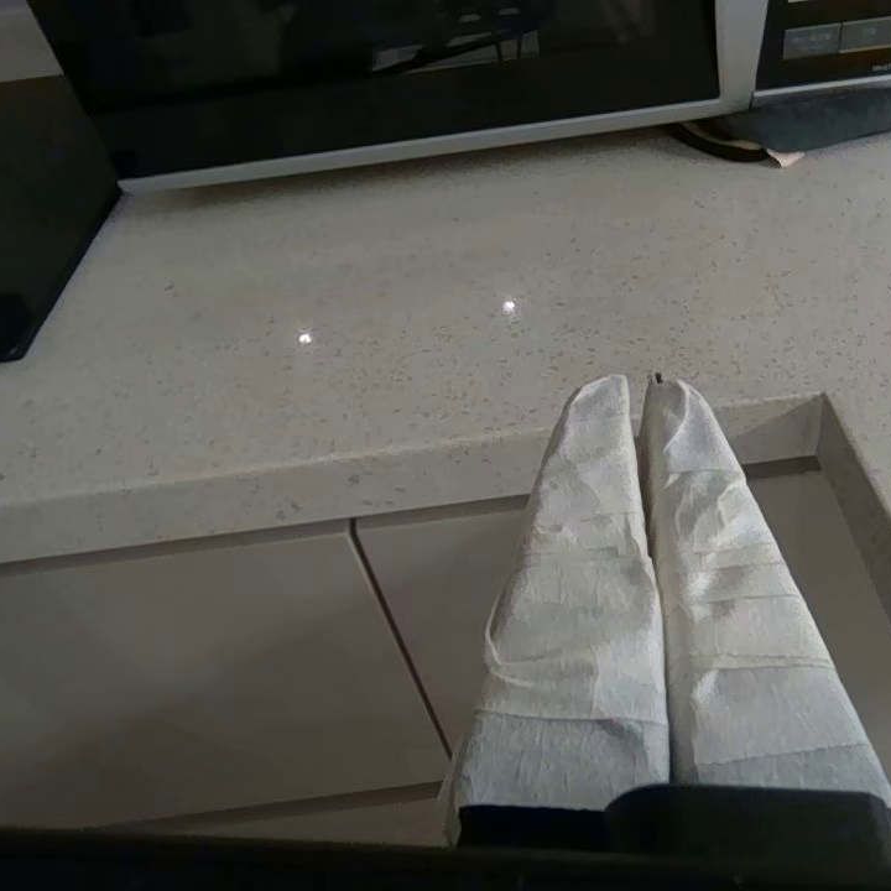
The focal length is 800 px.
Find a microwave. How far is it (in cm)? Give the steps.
Position in the image: (234, 90)
Edge pixels: (77, 95), (800, 95)
Apparent size = 800 - 77 = 723 px
Real size ≈ 40.9 cm
Distance from the camera = focal length × real size / apparent size = 800 × 40.9 / 723 = 45.3 cm
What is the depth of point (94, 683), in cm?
40.5
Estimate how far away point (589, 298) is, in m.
0.40
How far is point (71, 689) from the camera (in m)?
0.41
